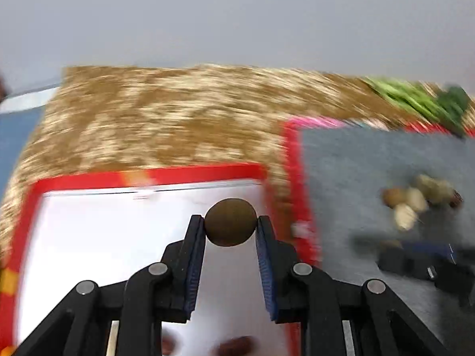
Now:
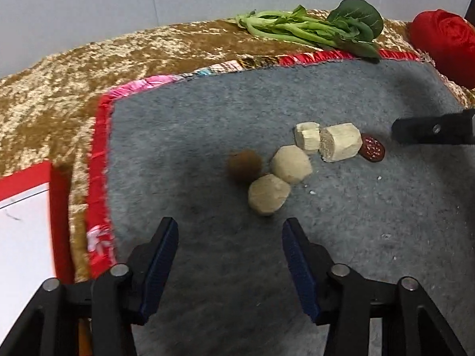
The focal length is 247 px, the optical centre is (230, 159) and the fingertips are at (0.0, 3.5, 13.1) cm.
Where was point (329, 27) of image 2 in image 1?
[437, 106]
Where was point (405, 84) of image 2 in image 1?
out of view
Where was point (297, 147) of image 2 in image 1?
[419, 189]
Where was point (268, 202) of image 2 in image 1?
[404, 223]
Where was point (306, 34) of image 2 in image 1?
[420, 108]
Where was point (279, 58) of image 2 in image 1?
[406, 125]
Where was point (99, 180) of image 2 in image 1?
[299, 188]
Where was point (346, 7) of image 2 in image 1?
[450, 92]
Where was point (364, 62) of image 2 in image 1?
[456, 138]
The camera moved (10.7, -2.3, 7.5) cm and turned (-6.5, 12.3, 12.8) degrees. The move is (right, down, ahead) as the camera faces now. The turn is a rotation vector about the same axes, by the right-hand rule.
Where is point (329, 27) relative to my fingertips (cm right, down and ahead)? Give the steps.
Same point in image 1: (437, 106)
Lens distortion: too large to triangulate
Depth by eye ≈ 23.6 cm
Right of the camera ≈ 11.3 cm
Down from the camera ≈ -15.0 cm
Offset = (right, down, depth) − fingertips = (11.3, -15.0, 23.6) − (0.0, 3.5, 13.1) = (11.3, -18.5, 10.5) cm
Between the fingers? no
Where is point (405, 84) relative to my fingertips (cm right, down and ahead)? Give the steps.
Same point in image 1: out of view, so can't triangulate
Depth by eye ≈ 22.3 cm
Right of the camera ≈ 20.2 cm
Down from the camera ≈ -8.6 cm
Offset = (right, down, depth) − fingertips = (20.2, -8.6, 22.3) − (0.0, 3.5, 13.1) = (20.2, -12.1, 9.2) cm
Between the fingers? no
